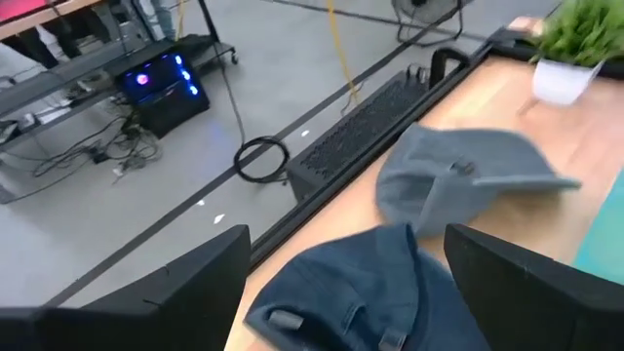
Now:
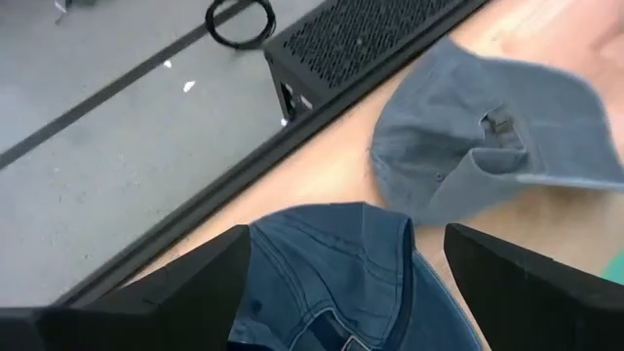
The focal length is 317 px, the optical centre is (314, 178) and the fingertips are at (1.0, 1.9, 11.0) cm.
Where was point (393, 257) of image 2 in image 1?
[403, 255]
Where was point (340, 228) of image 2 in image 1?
[361, 248]
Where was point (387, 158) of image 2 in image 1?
[388, 199]
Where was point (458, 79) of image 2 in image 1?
[427, 143]
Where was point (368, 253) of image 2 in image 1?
[384, 259]
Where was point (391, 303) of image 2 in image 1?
[411, 291]
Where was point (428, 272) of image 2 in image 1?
[435, 263]
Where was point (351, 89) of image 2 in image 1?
[352, 164]
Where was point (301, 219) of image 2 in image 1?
[332, 247]
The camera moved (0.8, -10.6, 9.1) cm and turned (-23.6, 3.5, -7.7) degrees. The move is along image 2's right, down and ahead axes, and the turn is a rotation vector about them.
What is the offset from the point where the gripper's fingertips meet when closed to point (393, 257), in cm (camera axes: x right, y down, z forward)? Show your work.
In image 1: (403, 255)
Lens distortion: small
Without the rotation = (403, 255) rotated by (23.6, -3.5, 7.7) degrees = (379, 132)
Disparity in y = 132 - 257 = -125 px
Pixels from centre = 132 - 178 = -46 px
Depth = (focal length · move down - pixels from centre · move ahead) / disparity = (317 · (-10.6) - (-46) · 9.1) / (-125) = (-3360.2 - (-418.6)) / (-125) = -2941.6 / (-125) = 23.5 cm
Right of the camera = (x - centre x) · depth / focal length = (393 - 314) · 23.5 / 317 = 5.9 cm
Down from the camera = (y - centre y) · depth / focal length = (257 - 178) · 23.5 / 317 = 5.9 cm
Offset = (right, down, depth) - fingertips = (5.9, 5.9, 23.5) - (1.0, 1.9, 11.0) = (4.9, 4.0, 12.5) cm
Between the fingers? no
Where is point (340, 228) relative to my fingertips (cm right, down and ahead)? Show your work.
In image 1: (361, 248)
Lens distortion: small
Without the rotation = (361, 248) rotated by (23.6, -3.5, 7.7) degrees = (340, 120)
Disparity in y = 120 - 228 = -108 px
Pixels from centre = 120 - 178 = -58 px
Depth = (focal length · move down - pixels from centre · move ahead) / disparity = (317 · (-10.6) - (-58) · 9.1) / (-108) = (-3360.2 - (-527.8)) / (-108) = -2832.4 / (-108) = 26.2 cm
Right of the camera = (x - centre x) · depth / focal length = (340 - 314) · 26.2 / 317 = 2.1 cm
Down from the camera = (y - centre y) · depth / focal length = (228 - 178) · 26.2 / 317 = 4.1 cm
Offset = (right, down, depth) - fingertips = (2.1, 4.1, 26.2) - (1.0, 1.9, 11.0) = (1.1, 2.2, 15.2) cm
Between the fingers? no
